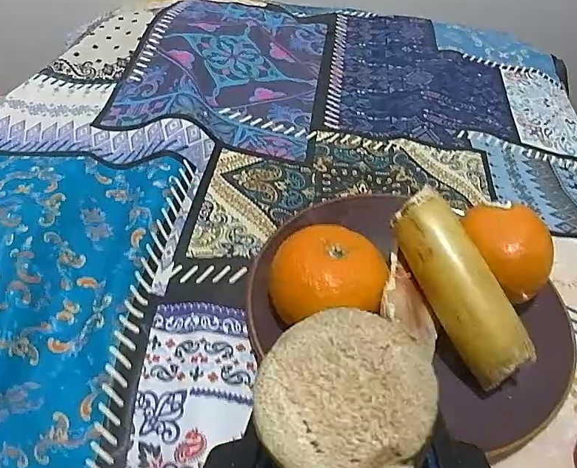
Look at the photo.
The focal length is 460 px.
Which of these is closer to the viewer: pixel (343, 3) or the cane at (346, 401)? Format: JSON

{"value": "cane at (346, 401)"}

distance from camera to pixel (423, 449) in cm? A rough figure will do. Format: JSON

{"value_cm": 8}

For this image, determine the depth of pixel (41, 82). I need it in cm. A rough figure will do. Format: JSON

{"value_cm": 38}

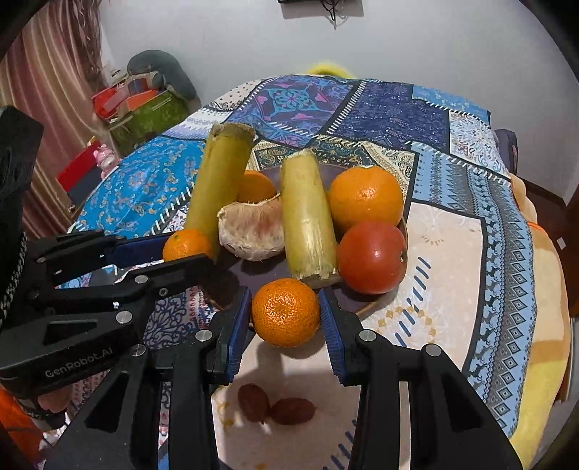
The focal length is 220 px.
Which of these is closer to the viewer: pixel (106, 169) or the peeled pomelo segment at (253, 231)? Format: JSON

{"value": "peeled pomelo segment at (253, 231)"}

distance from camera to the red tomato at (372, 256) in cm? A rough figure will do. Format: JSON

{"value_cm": 12}

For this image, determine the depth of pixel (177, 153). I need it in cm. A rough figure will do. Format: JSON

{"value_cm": 32}

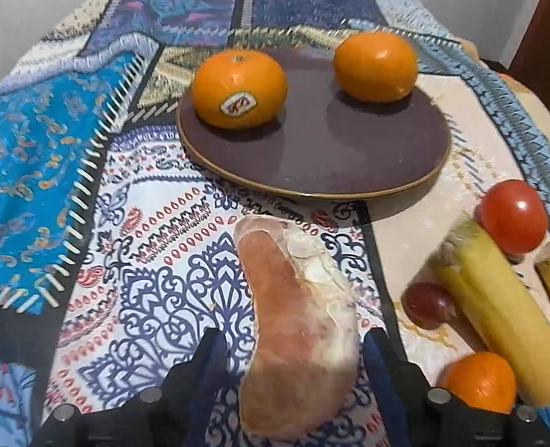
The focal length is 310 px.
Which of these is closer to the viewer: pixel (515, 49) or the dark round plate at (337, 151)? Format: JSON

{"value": "dark round plate at (337, 151)"}

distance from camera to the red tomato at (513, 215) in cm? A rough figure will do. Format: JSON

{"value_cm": 14}

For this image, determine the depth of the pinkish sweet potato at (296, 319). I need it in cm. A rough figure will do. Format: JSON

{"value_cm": 11}

